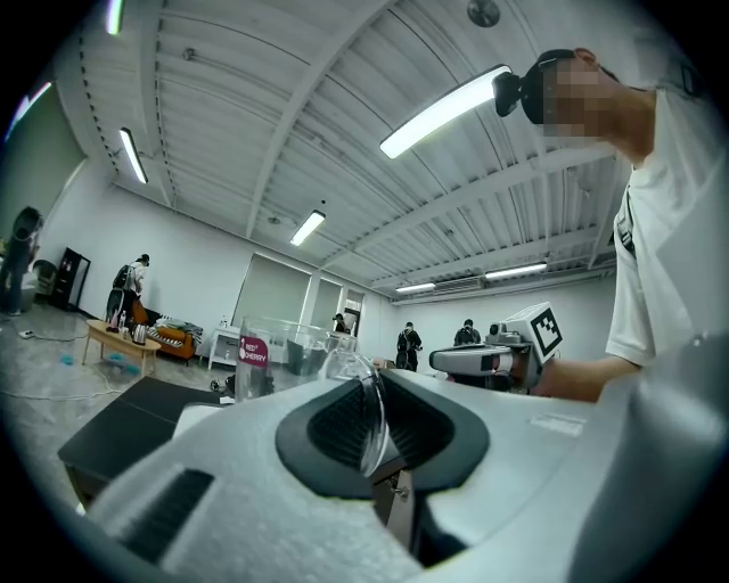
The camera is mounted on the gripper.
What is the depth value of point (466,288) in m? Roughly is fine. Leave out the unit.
4.0
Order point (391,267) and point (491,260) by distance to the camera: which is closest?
point (491,260)
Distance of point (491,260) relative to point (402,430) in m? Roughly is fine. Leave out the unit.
3.8
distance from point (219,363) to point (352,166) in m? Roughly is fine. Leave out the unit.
4.0
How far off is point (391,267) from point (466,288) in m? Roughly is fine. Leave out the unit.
2.0
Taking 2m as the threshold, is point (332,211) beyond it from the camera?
Yep
